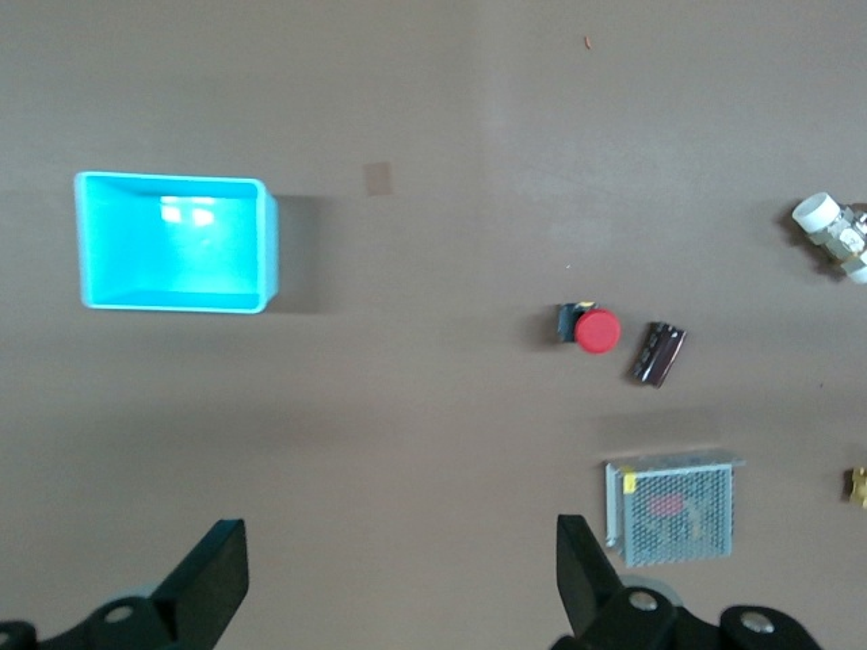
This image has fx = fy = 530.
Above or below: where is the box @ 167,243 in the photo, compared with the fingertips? above
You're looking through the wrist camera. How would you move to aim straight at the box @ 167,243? 24.3 centimeters left, 11.6 centimeters up
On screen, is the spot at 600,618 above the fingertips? no
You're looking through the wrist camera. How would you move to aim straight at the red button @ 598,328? 14.5 centimeters right, 4.0 centimeters up
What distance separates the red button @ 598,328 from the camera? approx. 44.4 centimeters
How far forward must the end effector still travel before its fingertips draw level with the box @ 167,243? approx. 33.5 centimeters
